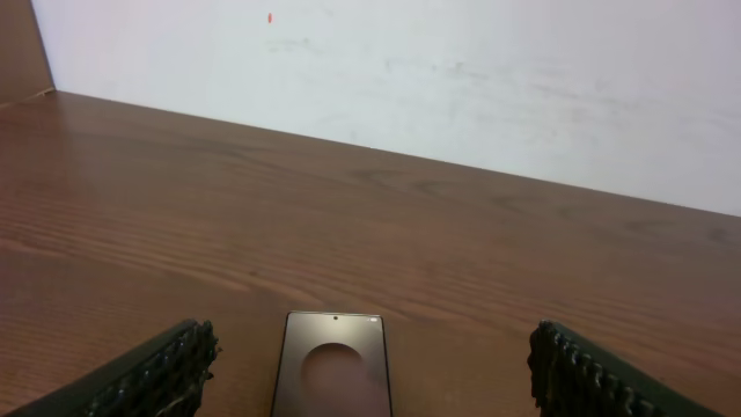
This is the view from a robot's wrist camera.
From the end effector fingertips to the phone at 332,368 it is 7.7 inches.
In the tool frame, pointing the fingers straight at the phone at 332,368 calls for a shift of 1.1 inches to the left and 5.9 inches down.
